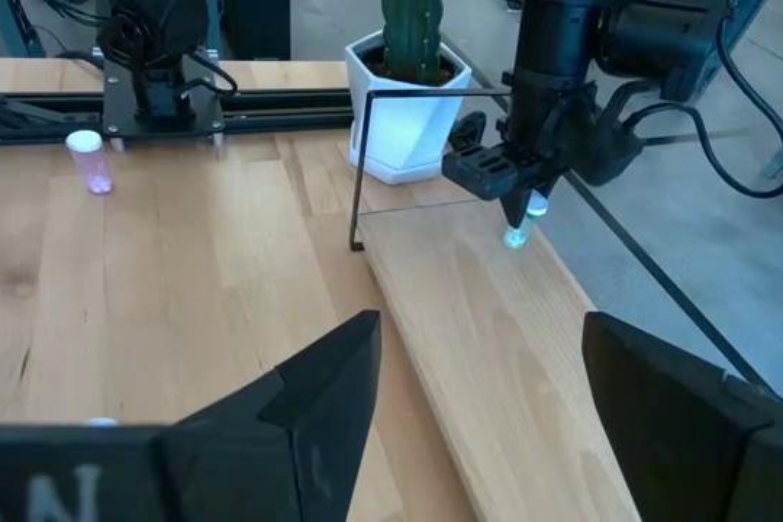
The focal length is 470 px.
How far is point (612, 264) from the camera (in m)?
1.893
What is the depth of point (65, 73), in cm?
61.5
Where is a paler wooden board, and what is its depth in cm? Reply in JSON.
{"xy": [490, 303], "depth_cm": 44.0}
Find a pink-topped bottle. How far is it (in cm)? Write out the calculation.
Location: (84, 142)
Opposite edges: (79, 131), (106, 193)
Apparent span = sqrt((106 - 79)^2 + (193 - 131)^2) = 68 px
Physical span ≈ 6.6 cm
Depth = focal length * physical span / apparent span = 470 * 6.6 / 68 = 45.6 cm
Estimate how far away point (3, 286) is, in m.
0.395
